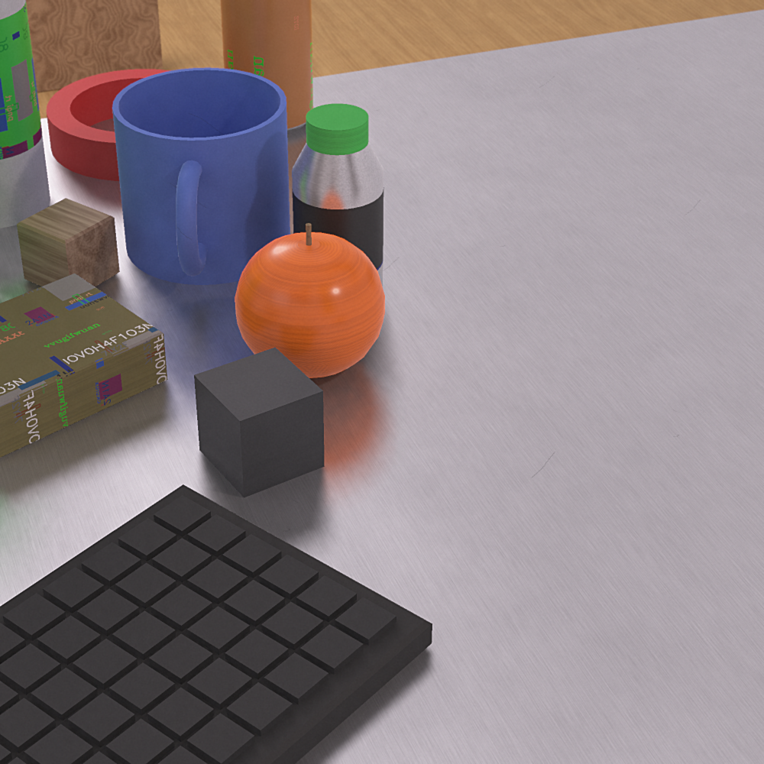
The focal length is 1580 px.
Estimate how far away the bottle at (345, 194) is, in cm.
76.4
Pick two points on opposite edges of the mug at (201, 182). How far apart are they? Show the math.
True size ≈ 11.8 cm
Endpoints: (198, 68), (205, 284)
Size in pixels = √((205 − 198)² + (284 − 68)²) = 216 px
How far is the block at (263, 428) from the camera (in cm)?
68.1
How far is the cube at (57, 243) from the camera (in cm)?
77.4
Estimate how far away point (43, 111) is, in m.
3.204
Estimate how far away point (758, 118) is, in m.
0.975
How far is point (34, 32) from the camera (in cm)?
320.5
